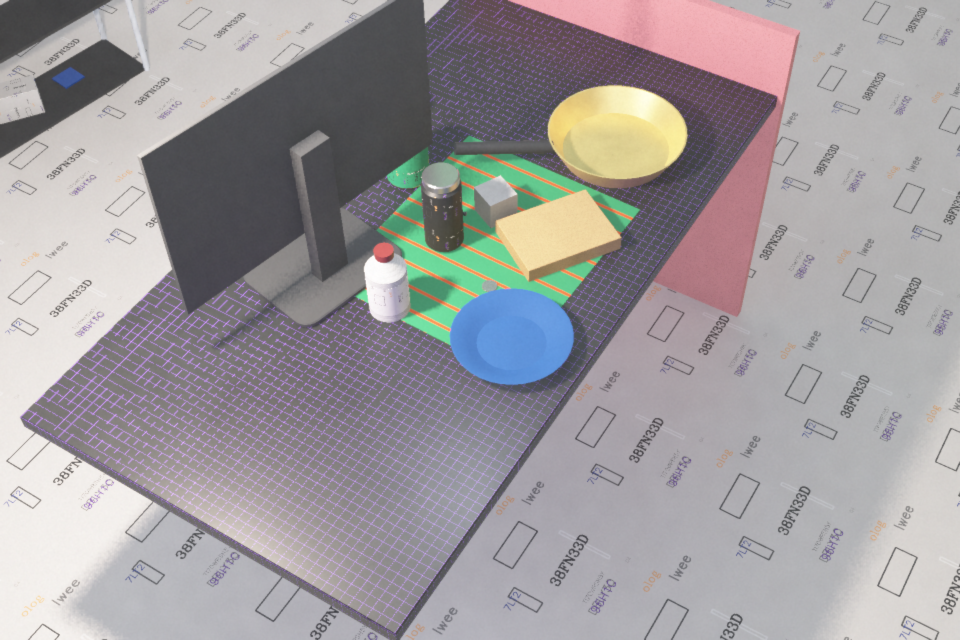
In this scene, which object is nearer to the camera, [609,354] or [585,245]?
[585,245]

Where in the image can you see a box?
[557, 235]

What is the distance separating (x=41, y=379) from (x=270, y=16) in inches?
51.20

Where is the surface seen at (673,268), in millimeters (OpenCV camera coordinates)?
(424, -113, 2784)

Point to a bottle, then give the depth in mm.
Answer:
(387, 284), 1914 mm

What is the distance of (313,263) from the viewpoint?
200.8 cm

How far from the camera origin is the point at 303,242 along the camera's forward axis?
2.082 meters

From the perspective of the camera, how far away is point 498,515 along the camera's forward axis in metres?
2.470

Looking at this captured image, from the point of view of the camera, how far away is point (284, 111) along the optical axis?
178.1 centimetres

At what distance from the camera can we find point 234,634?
2.321 metres

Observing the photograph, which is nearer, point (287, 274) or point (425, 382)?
point (425, 382)

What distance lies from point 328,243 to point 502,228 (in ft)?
0.946

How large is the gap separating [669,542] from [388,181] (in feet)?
2.872

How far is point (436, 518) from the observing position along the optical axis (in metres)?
1.755

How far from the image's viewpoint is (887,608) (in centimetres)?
232.7

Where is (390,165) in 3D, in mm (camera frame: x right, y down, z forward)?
(-144, -248, 2037)

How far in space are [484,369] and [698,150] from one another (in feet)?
2.018

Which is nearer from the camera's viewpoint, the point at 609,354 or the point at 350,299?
the point at 350,299

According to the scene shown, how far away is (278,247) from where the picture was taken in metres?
1.937
